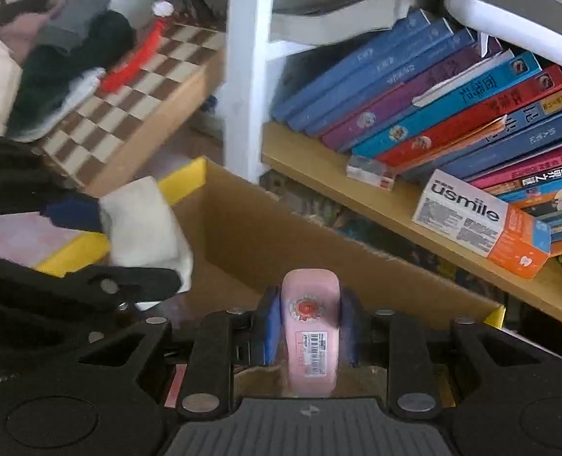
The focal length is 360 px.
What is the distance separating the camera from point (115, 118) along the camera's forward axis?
1.231ft

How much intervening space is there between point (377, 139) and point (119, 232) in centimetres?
31.8

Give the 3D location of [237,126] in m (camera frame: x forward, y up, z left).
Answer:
(0.392, 0.111, 0.048)

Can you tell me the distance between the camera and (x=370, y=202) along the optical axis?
1.220 feet

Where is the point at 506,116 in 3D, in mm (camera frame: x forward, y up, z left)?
(290, 105, -213)

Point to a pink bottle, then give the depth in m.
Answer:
(310, 333), 0.125 m

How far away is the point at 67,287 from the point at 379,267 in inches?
6.92

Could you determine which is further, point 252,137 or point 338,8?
point 252,137

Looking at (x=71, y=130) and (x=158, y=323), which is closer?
(x=158, y=323)

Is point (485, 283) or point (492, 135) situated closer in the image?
point (492, 135)

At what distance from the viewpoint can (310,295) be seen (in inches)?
5.14

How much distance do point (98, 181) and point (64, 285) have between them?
0.27 meters

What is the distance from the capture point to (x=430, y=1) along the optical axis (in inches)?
11.85

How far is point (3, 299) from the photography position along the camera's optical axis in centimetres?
8.9

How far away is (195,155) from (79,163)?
0.556ft

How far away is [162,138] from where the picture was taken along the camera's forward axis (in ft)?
1.30

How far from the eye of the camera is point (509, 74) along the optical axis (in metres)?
0.27

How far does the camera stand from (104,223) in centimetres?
15.6
